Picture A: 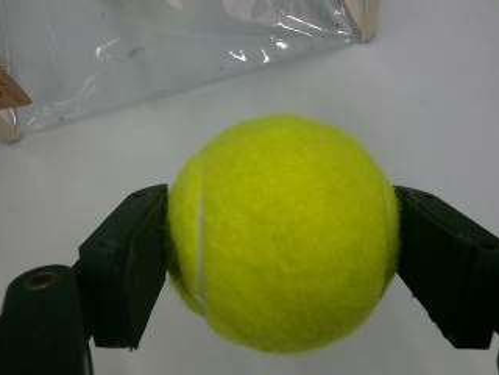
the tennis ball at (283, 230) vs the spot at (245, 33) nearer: the tennis ball at (283, 230)
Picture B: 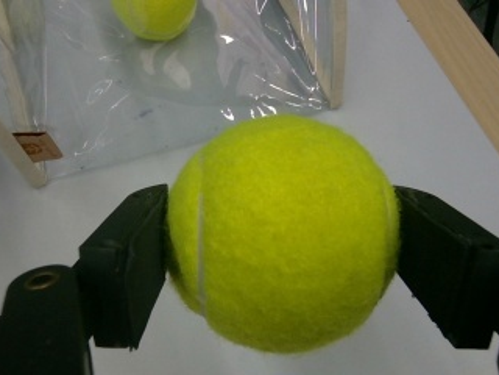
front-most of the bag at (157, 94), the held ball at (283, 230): the held ball
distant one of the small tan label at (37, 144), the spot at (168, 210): the small tan label at (37, 144)
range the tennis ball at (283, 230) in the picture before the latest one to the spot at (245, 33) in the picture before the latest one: 19.9 cm
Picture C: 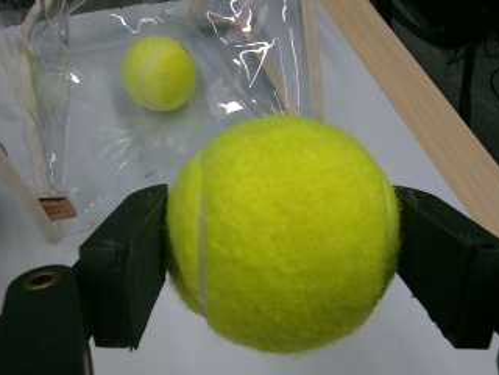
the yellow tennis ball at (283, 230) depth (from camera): 7.1 cm
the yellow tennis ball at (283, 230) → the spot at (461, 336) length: 4.4 cm
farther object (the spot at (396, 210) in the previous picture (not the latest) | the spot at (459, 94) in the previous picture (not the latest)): the spot at (459, 94) in the previous picture (not the latest)
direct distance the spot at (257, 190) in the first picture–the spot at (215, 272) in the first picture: 2.0 cm
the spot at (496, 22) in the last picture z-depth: 136.6 cm
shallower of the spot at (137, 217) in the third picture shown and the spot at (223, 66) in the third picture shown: the spot at (137, 217) in the third picture shown
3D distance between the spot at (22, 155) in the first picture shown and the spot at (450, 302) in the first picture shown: 22.5 cm
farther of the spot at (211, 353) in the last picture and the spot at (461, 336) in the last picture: the spot at (211, 353) in the last picture
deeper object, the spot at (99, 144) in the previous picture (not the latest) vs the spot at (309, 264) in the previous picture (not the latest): the spot at (99, 144) in the previous picture (not the latest)
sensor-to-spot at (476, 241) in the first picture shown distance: 6.8 cm
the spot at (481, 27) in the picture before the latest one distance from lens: 125.4 cm
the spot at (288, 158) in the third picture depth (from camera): 7.7 cm
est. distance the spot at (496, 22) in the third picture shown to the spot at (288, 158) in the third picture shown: 176.0 cm
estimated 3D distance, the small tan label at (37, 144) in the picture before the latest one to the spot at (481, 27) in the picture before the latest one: 155.4 cm
